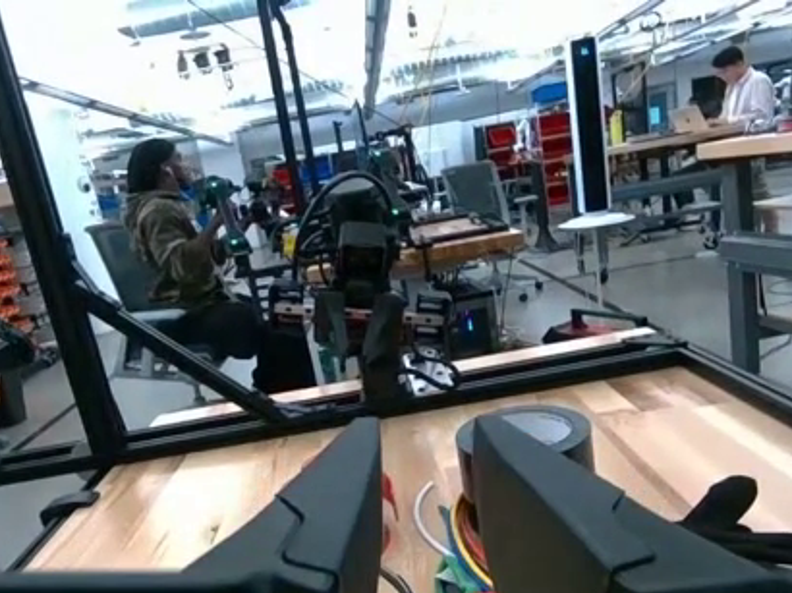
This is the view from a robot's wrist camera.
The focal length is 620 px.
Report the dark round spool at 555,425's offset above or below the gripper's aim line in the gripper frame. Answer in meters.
Down by 0.183m.
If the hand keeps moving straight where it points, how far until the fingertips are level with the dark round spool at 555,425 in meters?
0.348m.
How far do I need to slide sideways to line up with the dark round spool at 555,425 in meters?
Right by 0.143m.
